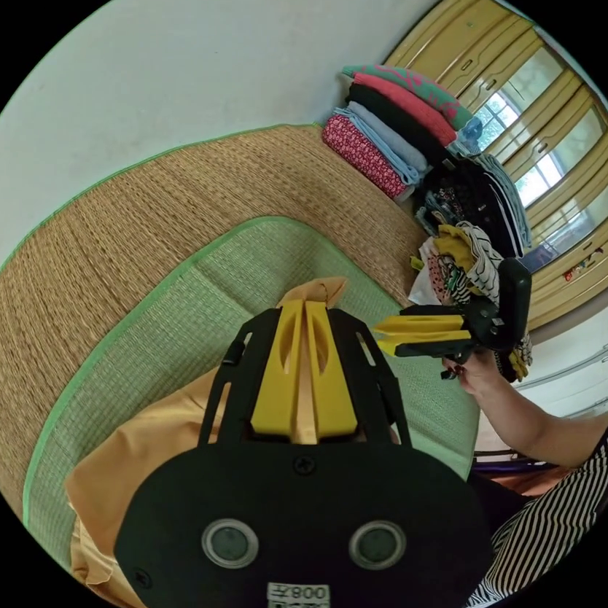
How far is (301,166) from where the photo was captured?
0.564 meters

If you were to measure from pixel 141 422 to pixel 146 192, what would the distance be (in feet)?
1.401

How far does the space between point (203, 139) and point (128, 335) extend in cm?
57.2

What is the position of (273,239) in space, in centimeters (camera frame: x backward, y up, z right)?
(-40.3, 13.1, -6.3)

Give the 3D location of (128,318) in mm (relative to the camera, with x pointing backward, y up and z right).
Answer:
(-235, -18, -256)

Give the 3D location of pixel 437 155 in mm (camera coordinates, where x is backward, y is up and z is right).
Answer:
(-591, 598, 527)

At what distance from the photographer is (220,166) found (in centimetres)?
43.2

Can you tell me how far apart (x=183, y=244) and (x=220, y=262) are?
0.077 meters

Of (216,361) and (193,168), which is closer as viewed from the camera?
(216,361)

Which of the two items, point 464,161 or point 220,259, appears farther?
point 464,161

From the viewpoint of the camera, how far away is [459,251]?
0.470m

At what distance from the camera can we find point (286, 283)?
14.75 inches

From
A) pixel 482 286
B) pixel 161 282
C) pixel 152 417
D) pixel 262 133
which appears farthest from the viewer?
pixel 262 133

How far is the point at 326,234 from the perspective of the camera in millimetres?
481

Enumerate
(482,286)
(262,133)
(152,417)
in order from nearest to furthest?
(152,417)
(482,286)
(262,133)

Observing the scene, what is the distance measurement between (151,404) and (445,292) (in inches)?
26.17

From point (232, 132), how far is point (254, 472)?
79.1 centimetres

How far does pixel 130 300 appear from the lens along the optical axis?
246mm

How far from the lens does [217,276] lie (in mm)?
320

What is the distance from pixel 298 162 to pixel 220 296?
0.520 meters

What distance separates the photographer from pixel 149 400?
0.210m

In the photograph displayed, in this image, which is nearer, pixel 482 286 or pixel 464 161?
pixel 482 286

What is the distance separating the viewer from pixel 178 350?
10.00 inches
